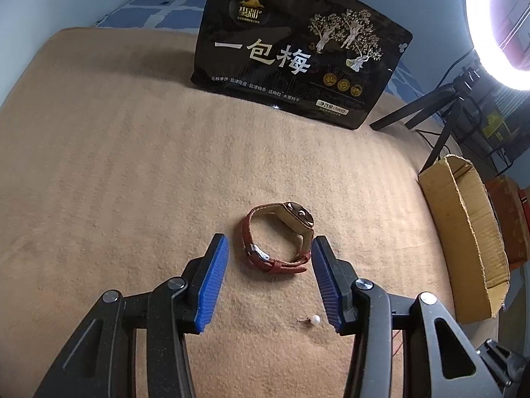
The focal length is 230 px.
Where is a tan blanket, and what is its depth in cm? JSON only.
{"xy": [108, 170], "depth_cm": 16.3}
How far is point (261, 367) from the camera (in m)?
0.13
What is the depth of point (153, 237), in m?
0.15
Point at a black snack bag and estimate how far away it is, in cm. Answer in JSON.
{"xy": [282, 41], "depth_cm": 21.5}
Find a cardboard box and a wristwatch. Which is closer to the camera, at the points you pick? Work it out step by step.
Cardboard box: pixel (455, 195), depth ≈ 23.3 cm
Wristwatch: pixel (292, 213), depth ≈ 18.6 cm
Compare the depths: 18.6 < 23.3
Closer to the camera: wristwatch
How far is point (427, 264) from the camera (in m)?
0.23
